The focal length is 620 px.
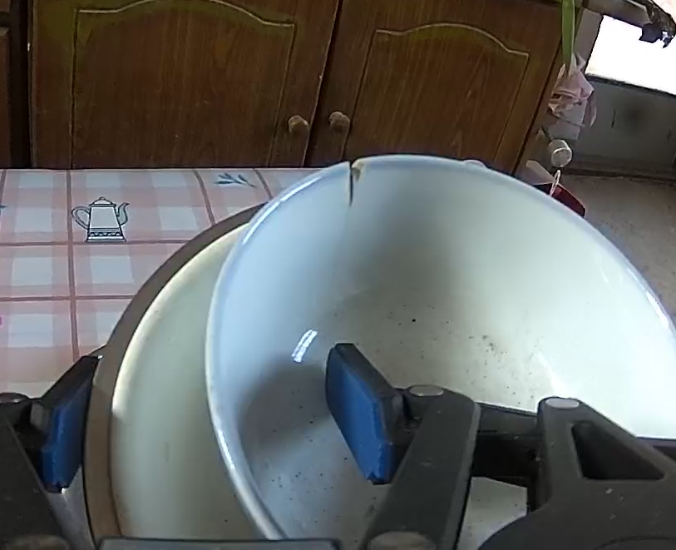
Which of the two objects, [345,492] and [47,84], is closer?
[345,492]

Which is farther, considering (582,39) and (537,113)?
(582,39)

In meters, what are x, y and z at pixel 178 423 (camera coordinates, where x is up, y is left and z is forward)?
(-0.025, 0.026, 0.099)

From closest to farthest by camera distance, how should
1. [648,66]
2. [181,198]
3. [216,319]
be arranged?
[216,319] < [181,198] < [648,66]

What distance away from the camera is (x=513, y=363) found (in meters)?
0.167

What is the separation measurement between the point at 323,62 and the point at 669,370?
0.632 m

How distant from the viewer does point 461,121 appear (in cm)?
82.5

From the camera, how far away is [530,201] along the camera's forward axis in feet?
0.516

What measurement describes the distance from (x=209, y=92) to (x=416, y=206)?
1.907ft

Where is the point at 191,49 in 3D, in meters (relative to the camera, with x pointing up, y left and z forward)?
(0.249, 0.157, 0.640)

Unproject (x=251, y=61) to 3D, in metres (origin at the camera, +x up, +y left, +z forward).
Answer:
(0.243, 0.094, 0.673)

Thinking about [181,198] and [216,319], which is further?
[181,198]

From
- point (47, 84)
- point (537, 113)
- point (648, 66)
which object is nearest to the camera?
point (47, 84)

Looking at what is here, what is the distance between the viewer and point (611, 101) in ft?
5.747

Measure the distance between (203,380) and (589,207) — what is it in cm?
174.7

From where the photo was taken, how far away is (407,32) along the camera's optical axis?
711mm

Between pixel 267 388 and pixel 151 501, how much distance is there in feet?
0.161

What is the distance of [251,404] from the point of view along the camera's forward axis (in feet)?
0.439

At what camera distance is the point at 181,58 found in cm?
64.3

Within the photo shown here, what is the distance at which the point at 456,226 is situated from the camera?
162 millimetres

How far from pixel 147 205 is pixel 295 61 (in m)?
0.280

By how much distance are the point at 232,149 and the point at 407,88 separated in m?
0.236

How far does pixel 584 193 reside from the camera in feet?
5.664
